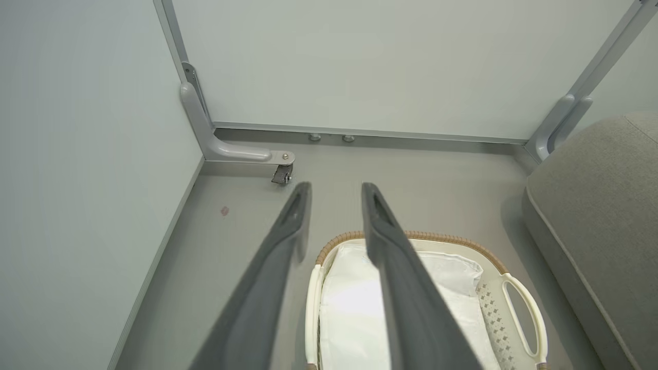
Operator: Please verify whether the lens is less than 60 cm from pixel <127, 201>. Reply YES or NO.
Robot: YES.
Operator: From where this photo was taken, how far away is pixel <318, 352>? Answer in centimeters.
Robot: 34.0 cm.
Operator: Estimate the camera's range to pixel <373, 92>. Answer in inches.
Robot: Its depth is about 24.5 in.
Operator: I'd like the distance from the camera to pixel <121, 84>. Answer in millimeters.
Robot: 313 mm or so.
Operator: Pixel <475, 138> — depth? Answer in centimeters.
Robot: Close to 73.7 cm.
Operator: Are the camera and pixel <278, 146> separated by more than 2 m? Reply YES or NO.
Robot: NO.
